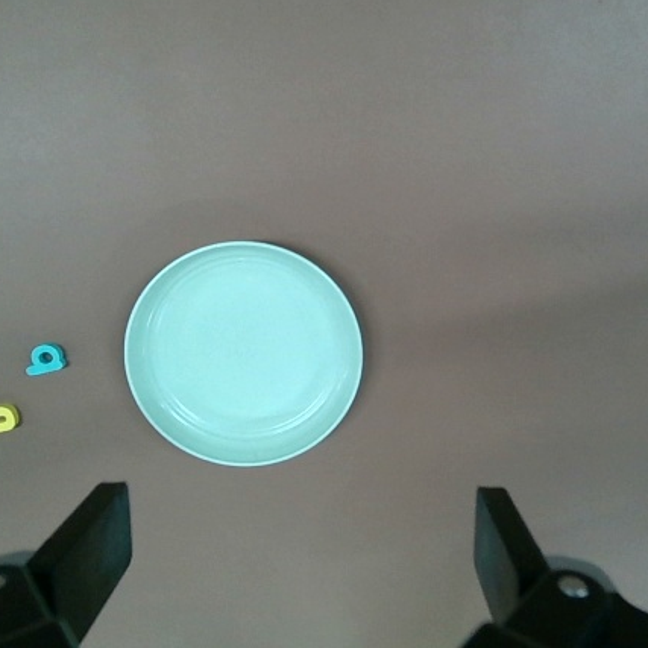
The forward distance from the fingertips along the tool axis to the green plate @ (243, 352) is 34.9cm.
The left/right displacement of the green plate relative to the tool tip is 7.6cm left.
